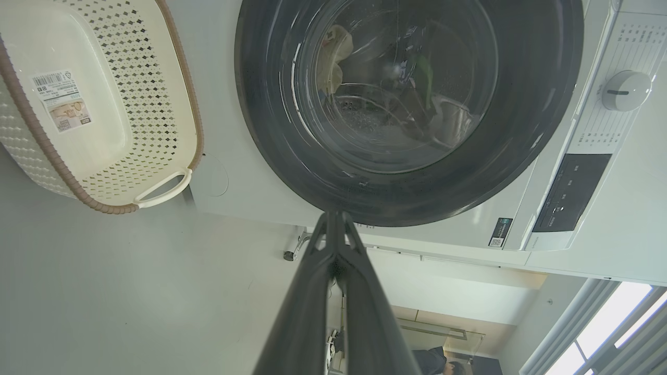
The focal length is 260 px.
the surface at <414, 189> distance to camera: 447 mm
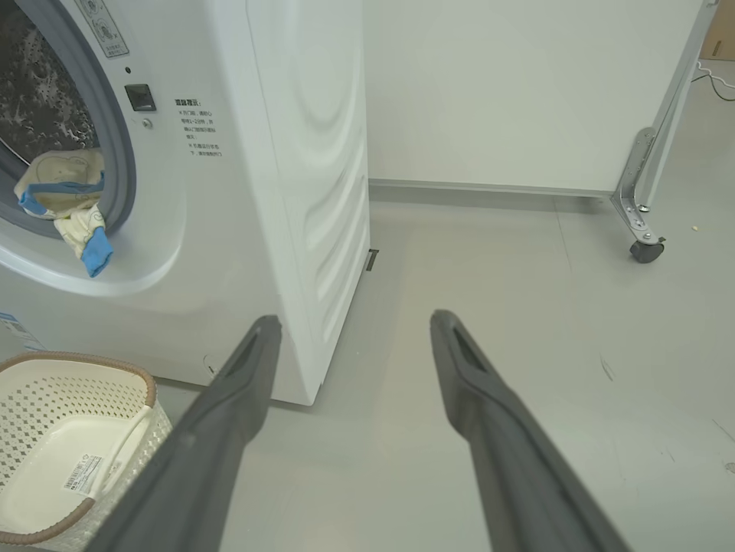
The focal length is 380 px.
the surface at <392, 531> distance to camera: 482 mm
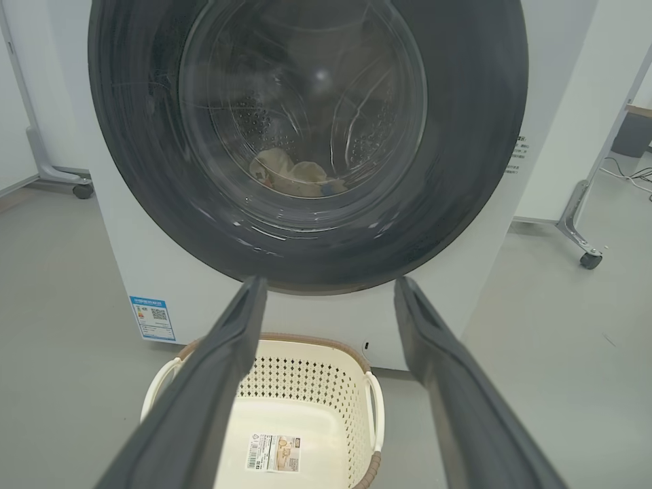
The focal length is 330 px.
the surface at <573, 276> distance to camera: 1020 mm
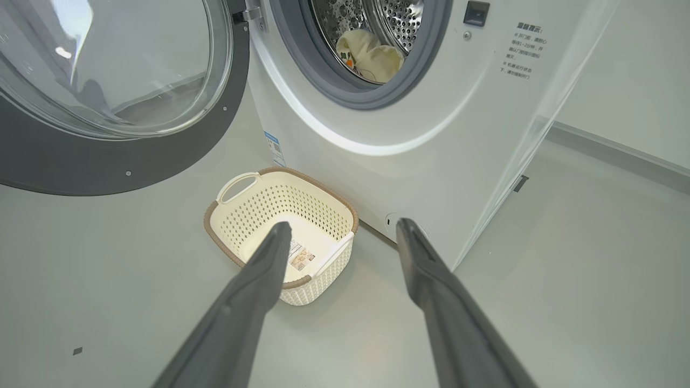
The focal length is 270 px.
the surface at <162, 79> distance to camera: 433 mm
